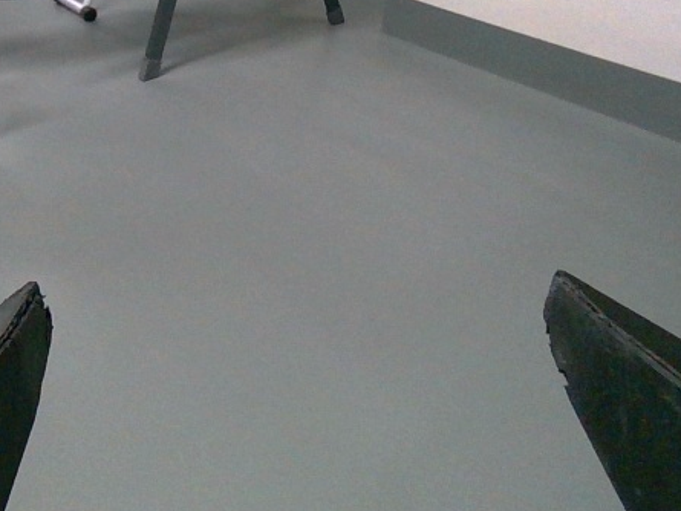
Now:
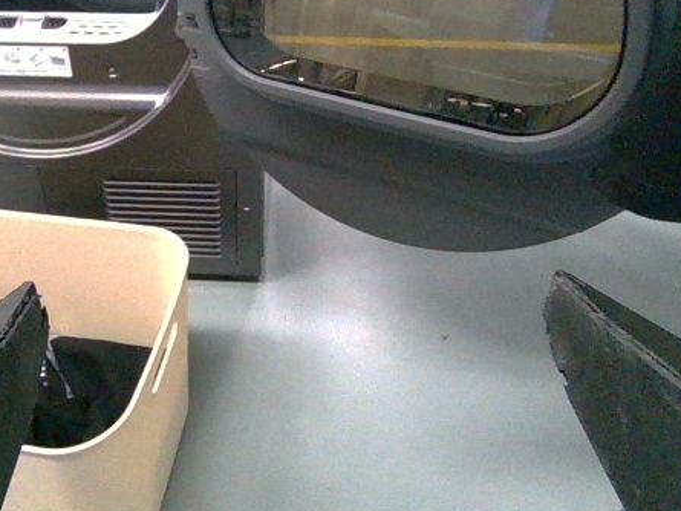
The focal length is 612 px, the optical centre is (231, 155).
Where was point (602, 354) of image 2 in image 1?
on the gripper
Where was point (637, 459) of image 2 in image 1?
on the gripper
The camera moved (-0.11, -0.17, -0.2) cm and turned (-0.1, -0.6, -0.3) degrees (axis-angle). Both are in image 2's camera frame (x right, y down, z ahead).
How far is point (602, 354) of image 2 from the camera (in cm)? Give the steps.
In image 1: it moves with the camera, so can't triangulate
Estimated depth ≈ 8.5 cm
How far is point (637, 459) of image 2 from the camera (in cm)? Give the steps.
In image 1: it moves with the camera, so can't triangulate
Estimated depth ≈ 8.0 cm
